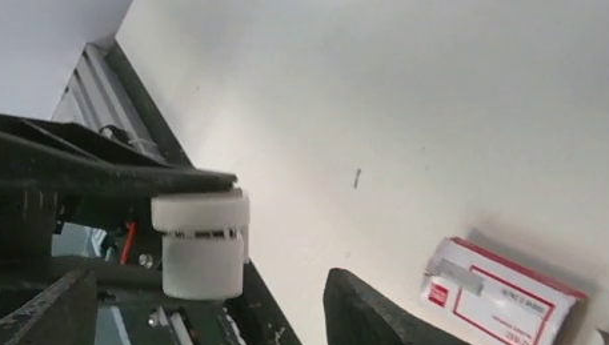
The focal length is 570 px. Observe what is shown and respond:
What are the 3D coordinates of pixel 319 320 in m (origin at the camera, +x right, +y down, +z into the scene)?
(0.008, 0.093, 0.362)

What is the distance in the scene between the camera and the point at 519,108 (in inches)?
12.18

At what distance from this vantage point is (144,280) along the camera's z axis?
168 millimetres

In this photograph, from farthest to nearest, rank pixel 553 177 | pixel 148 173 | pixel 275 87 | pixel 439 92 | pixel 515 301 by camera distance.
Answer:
1. pixel 275 87
2. pixel 439 92
3. pixel 553 177
4. pixel 515 301
5. pixel 148 173

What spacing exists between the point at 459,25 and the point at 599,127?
102 millimetres

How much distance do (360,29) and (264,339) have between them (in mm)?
223

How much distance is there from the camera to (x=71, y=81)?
2.534 feet

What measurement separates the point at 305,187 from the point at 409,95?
0.303 feet

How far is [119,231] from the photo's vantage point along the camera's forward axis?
0.53m

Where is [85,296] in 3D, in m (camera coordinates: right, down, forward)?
(-0.051, 0.029, 0.127)

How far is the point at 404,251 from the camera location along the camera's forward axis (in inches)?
13.08

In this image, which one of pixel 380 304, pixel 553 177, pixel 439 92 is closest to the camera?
pixel 380 304

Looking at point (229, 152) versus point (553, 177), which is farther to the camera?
point (229, 152)

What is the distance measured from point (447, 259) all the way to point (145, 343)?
30.0 cm

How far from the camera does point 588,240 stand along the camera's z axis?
10.60 inches

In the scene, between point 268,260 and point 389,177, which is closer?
point 389,177

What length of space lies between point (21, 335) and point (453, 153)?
10.76 inches

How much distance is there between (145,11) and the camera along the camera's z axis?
655mm

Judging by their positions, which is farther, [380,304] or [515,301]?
[515,301]

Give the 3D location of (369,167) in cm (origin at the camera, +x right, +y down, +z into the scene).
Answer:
(3.9, -0.3, 36.6)

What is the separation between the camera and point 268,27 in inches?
18.86

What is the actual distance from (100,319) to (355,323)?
49.7 cm

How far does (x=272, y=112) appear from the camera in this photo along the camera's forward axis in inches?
17.63
